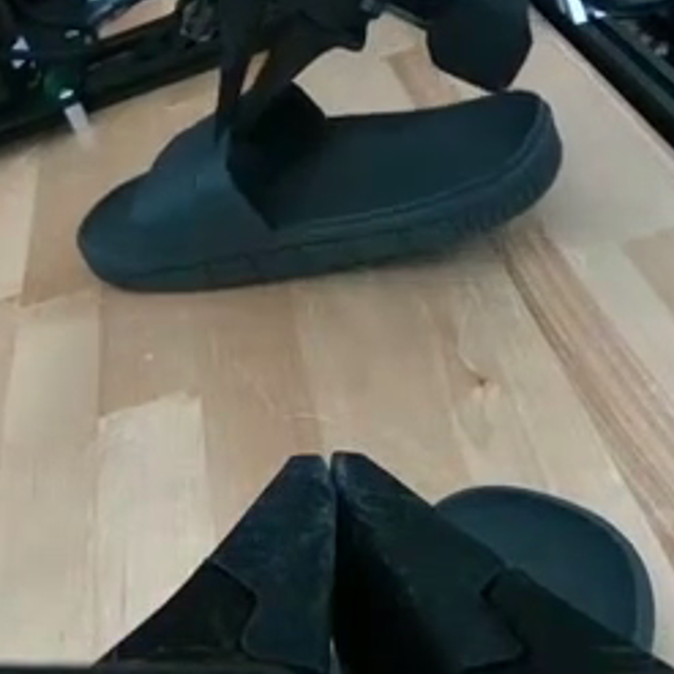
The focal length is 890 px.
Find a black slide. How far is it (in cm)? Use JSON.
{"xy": [358, 189], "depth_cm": 39.8}
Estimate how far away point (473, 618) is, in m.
0.065
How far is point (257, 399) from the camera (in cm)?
36.9
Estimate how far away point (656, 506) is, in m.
0.279
